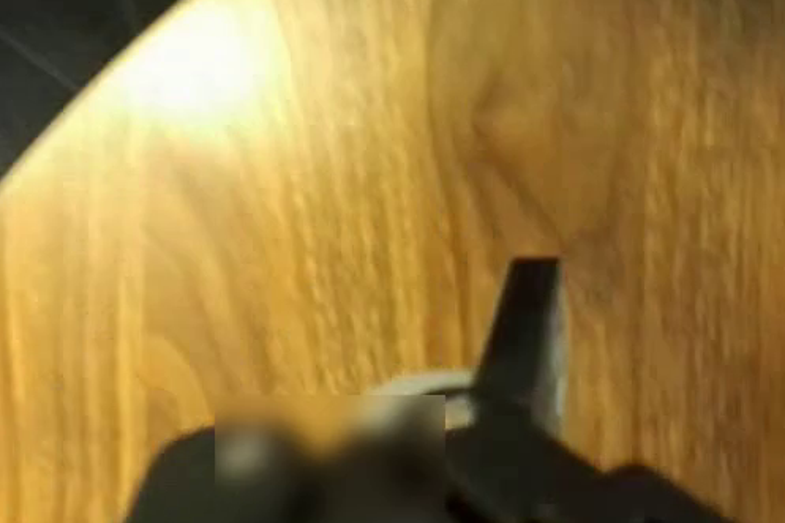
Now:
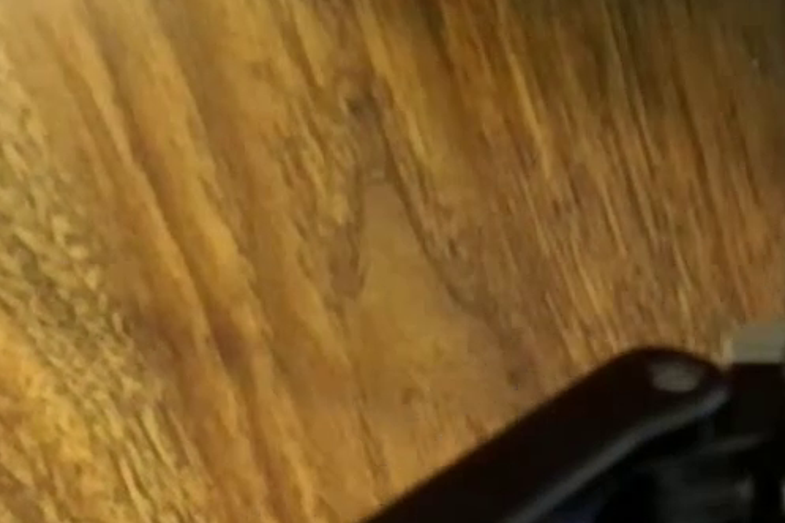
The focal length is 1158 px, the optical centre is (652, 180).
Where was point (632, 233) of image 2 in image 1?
out of view
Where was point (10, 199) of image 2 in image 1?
out of view
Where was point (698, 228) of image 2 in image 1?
out of view
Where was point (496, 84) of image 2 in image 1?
out of view
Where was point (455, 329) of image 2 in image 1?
out of view
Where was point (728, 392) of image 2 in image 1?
on the gripper
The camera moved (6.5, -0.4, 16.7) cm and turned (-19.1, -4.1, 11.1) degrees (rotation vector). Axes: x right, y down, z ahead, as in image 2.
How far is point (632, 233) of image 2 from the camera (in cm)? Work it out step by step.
In image 1: out of view, so can't triangulate
Estimated depth ~ 21.8 cm
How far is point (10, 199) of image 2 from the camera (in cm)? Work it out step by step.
In image 1: out of view, so can't triangulate
Estimated depth ~ 19.0 cm
